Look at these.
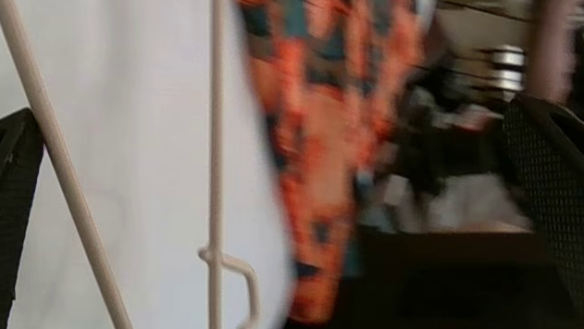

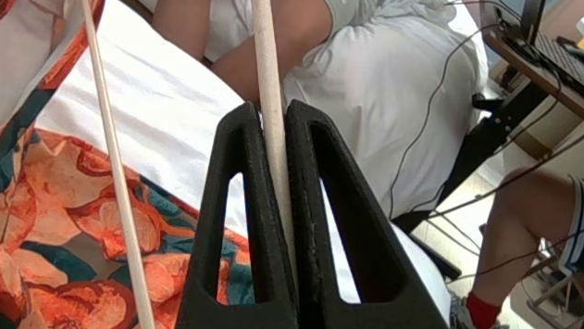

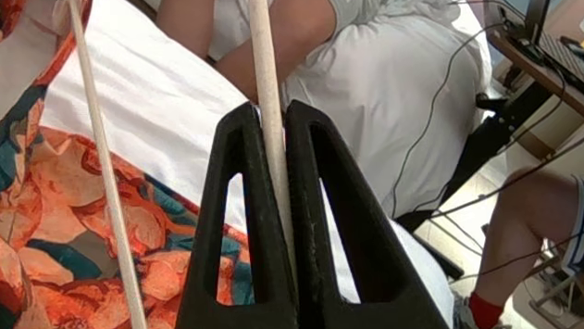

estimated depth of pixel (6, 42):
295mm
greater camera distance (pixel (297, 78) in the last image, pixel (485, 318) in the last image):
pixel (485, 318) in the last image
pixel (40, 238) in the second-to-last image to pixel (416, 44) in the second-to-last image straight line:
1079mm
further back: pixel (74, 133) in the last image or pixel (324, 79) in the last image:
pixel (324, 79) in the last image
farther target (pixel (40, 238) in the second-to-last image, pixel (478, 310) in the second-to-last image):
pixel (478, 310) in the second-to-last image
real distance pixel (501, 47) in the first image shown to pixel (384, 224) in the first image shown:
1208mm
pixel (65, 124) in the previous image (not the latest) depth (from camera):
483mm
